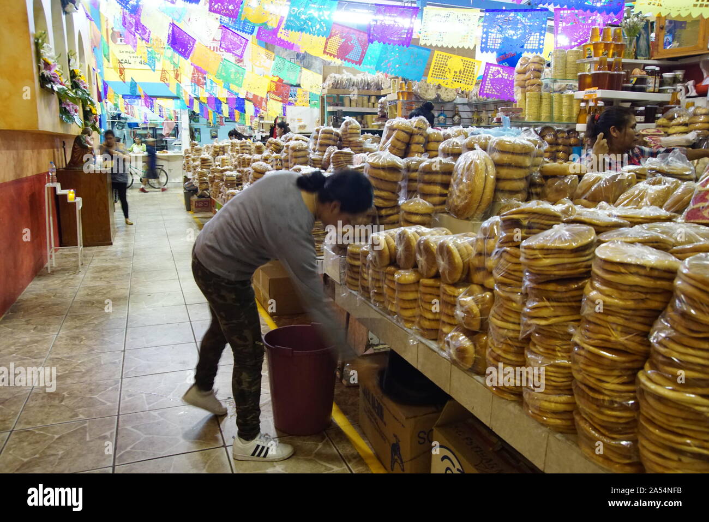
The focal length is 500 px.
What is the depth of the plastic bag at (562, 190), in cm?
263.3
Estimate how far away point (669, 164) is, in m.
2.510
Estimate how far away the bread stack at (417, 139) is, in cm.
359.8
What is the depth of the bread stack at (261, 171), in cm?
571.1
